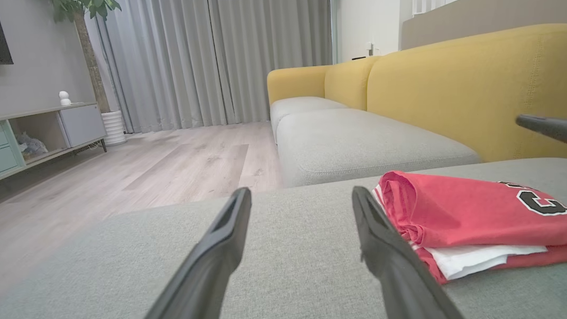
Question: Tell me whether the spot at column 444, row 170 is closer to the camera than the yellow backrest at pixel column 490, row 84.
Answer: yep

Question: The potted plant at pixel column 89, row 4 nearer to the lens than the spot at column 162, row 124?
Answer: yep

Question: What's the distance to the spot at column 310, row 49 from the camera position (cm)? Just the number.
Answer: 355.6

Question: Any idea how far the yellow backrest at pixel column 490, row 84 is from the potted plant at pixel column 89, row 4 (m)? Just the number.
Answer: 3.335

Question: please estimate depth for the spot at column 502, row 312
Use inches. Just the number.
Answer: 7.4

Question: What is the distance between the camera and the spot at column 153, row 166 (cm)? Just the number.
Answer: 205.1

